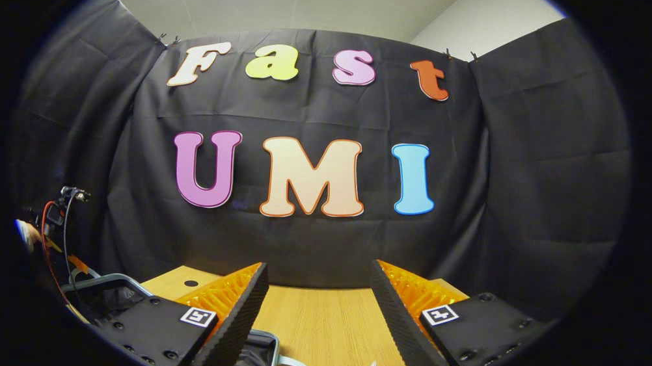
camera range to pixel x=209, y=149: 0.706 m
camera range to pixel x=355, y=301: 0.646 m
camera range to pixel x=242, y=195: 0.711 m
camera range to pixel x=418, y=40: 1.815 m
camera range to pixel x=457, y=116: 0.862 m
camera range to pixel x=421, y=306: 0.086 m
